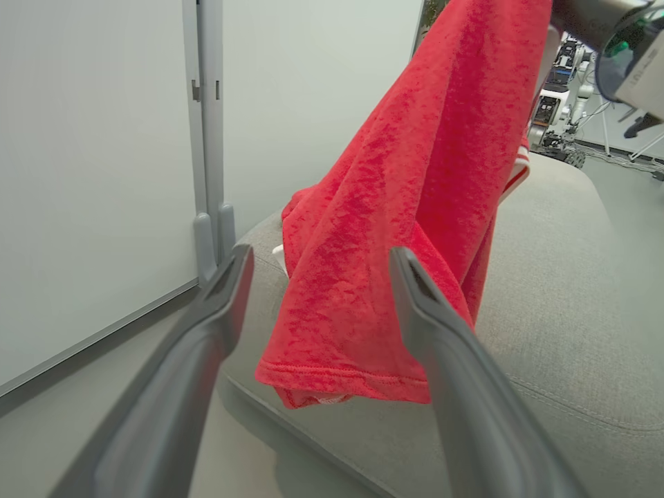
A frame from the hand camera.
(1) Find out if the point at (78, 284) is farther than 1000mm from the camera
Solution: No.
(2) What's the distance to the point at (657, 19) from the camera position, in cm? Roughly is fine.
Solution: 16cm.
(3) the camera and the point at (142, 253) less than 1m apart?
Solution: Yes.
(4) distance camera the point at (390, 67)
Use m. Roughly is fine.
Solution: 1.22m.
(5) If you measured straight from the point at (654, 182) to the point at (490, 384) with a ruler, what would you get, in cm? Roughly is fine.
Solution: 389cm.
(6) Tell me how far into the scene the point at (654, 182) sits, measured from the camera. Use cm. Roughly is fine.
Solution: 283cm.
